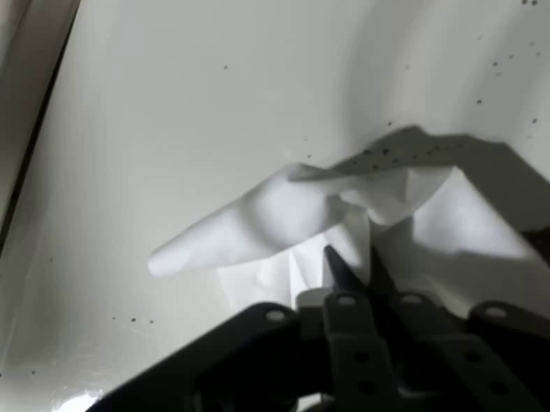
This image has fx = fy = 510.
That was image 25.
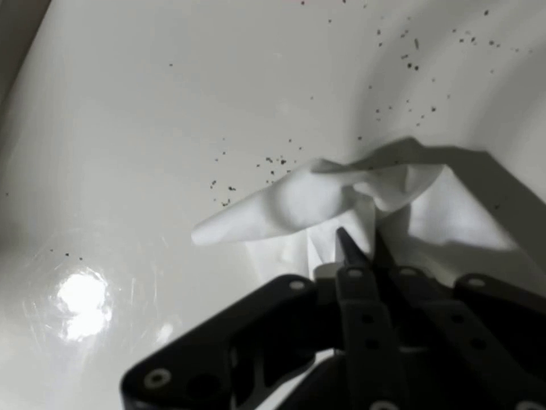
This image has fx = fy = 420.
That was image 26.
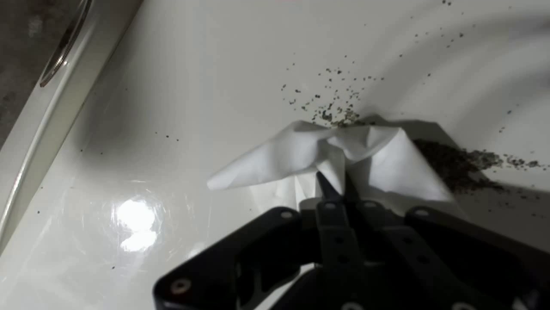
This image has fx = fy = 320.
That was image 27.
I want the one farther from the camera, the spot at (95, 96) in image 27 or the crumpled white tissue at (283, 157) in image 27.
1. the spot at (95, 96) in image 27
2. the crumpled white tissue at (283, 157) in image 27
1
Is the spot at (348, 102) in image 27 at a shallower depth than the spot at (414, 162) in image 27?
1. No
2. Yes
1
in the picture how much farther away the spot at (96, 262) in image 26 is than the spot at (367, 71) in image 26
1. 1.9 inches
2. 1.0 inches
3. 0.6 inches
2
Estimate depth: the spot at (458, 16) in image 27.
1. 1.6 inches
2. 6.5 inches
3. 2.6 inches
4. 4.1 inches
2
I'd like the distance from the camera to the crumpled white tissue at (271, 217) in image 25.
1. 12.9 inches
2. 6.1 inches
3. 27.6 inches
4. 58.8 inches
2
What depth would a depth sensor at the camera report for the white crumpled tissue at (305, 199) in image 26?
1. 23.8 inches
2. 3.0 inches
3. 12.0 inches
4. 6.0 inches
4
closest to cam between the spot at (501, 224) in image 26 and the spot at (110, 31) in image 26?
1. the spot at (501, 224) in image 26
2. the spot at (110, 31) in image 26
1
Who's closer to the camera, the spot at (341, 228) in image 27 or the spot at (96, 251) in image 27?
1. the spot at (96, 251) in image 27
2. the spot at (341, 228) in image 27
2
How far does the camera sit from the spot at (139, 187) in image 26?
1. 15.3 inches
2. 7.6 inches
2
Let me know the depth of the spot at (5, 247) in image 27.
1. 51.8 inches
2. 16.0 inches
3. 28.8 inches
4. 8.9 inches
4
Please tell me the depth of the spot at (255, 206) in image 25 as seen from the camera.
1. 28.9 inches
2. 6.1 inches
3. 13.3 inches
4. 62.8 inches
2
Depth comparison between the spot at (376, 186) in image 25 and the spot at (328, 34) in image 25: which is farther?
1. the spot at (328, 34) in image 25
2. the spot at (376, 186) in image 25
1
